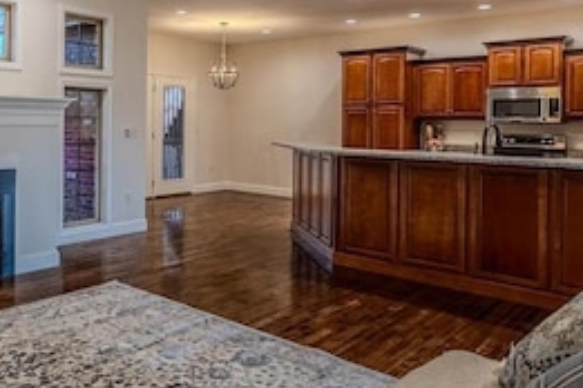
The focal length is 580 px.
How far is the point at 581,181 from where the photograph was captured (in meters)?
4.59

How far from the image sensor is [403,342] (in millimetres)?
3785

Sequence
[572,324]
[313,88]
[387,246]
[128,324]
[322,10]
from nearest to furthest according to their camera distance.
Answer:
[572,324] → [128,324] → [387,246] → [322,10] → [313,88]

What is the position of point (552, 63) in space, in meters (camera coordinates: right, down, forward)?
(3.14, -1.71, 8.11)

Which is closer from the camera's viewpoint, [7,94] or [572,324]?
[572,324]

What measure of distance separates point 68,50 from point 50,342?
3530 mm

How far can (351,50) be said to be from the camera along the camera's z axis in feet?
31.7

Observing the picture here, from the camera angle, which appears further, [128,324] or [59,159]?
[59,159]

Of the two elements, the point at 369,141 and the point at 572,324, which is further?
the point at 369,141

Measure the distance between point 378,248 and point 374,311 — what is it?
1093 millimetres

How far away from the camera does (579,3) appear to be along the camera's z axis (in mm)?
8160

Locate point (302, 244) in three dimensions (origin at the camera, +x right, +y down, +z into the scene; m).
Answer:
(0.04, 0.49, 6.24)

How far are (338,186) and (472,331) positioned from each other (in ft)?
5.83

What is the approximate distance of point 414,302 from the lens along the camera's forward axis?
4.63 metres

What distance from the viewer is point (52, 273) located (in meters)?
4.69

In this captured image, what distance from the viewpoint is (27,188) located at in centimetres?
476

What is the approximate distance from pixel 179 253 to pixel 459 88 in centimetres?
500

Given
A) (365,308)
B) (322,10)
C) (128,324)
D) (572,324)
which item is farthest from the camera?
(322,10)

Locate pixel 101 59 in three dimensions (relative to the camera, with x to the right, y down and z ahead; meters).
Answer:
(-2.09, -1.48, 5.95)

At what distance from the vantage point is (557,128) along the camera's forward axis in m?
8.54

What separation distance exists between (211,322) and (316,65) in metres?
7.09

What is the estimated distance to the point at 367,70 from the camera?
912 centimetres

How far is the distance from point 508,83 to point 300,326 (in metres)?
5.71
